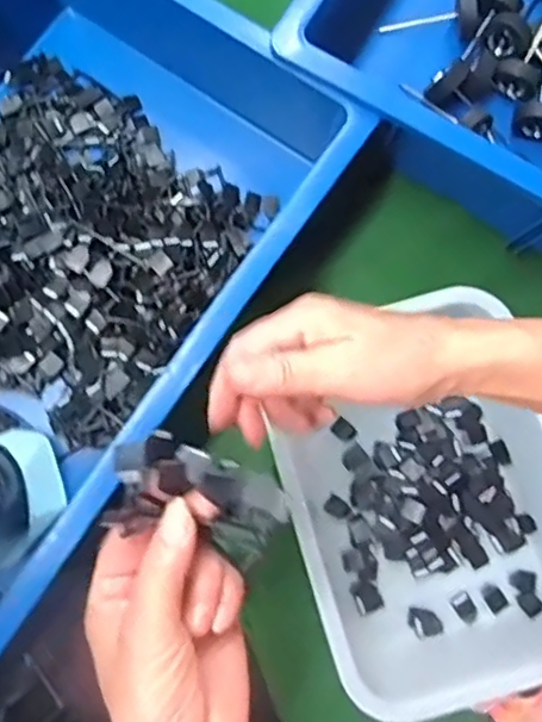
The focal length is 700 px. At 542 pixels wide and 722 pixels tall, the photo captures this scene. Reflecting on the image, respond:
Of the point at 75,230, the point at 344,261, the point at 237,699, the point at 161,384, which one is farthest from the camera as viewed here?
the point at 344,261

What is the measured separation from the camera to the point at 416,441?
545mm

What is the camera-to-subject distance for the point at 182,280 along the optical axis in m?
0.522

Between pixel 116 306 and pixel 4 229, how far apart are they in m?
0.113

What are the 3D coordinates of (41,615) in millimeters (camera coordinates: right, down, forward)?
(-150, 163, 468)

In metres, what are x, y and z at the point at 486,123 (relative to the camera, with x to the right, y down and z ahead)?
(0.168, -0.187, 0.549)

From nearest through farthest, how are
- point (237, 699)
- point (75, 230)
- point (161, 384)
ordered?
point (237, 699) → point (161, 384) → point (75, 230)

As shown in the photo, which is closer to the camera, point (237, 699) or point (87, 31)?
point (237, 699)

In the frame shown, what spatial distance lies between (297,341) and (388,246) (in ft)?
1.053

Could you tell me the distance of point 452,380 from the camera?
1.193 feet

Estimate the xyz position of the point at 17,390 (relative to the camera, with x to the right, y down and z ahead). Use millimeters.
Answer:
(-196, 22, 534)

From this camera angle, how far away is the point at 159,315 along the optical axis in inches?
20.80

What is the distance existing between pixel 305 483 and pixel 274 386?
229 millimetres

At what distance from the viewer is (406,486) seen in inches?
21.22

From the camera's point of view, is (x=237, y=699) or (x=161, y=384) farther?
(x=161, y=384)

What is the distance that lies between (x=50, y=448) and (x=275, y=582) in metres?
0.189

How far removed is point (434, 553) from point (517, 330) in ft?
0.785

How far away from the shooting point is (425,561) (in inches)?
21.17

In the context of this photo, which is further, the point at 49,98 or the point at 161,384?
the point at 49,98

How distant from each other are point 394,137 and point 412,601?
33.1 cm

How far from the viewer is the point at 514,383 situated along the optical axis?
35.7 centimetres

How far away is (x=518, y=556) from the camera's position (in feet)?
1.787

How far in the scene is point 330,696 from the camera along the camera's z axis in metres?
0.526
